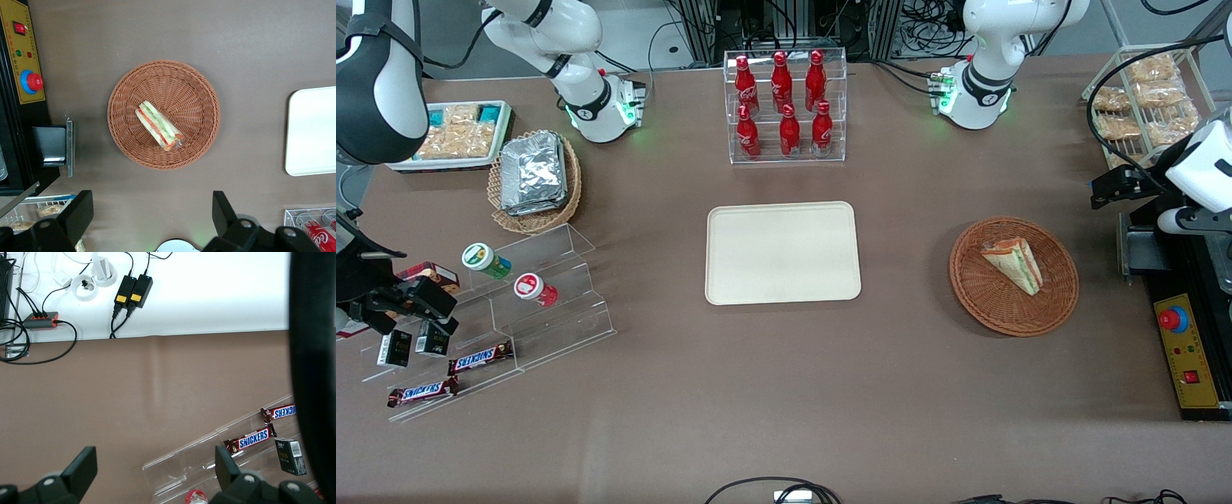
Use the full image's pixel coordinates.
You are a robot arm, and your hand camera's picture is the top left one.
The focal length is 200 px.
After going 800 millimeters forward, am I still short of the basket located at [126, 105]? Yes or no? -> No.
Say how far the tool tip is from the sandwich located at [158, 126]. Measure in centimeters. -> 33.9 centimeters.
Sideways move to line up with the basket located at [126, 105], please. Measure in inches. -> Left 4.1 inches.
